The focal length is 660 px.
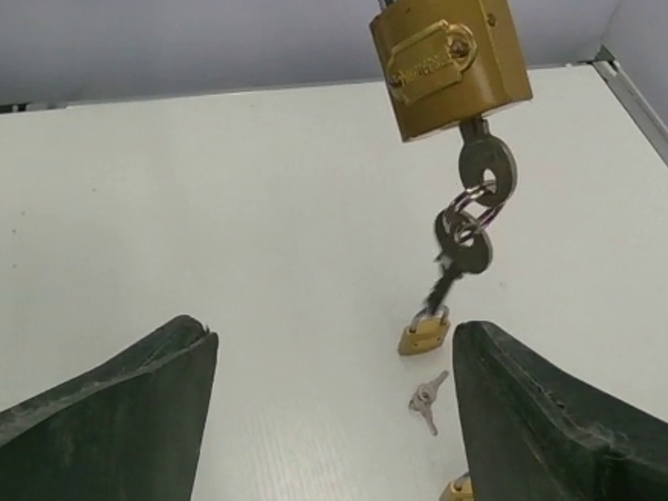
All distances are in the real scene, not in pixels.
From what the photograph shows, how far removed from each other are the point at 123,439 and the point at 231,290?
462 millimetres

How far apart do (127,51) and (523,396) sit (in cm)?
68.3

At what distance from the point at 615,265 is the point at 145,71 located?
51.9 centimetres

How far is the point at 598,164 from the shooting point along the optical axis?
68.1cm

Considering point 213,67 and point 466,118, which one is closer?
point 466,118

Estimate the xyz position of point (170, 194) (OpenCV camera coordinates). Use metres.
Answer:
(-0.150, -0.051, 0.608)

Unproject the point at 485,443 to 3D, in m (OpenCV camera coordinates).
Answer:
(0.028, 0.035, 0.119)

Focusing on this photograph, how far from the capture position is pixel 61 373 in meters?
0.491

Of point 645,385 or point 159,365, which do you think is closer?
point 159,365

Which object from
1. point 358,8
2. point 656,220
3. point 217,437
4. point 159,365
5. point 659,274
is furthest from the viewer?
point 358,8

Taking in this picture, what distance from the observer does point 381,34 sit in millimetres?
131

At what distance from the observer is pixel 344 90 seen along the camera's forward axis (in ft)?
2.370

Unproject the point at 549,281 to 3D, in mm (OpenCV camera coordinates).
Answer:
(191, 28, 579)

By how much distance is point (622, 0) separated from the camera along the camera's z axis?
2.568 feet

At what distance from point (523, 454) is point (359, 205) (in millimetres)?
529

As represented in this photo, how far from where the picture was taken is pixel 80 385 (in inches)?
3.95

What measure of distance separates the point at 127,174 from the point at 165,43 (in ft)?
0.543

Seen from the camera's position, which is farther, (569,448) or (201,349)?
(201,349)

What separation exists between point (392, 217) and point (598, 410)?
52.5 centimetres

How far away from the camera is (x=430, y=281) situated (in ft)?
1.866

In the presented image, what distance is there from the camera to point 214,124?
67.1 cm

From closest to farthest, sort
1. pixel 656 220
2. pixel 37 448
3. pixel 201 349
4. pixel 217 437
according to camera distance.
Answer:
pixel 37 448, pixel 201 349, pixel 217 437, pixel 656 220

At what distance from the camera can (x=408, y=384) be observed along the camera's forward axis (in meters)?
0.508
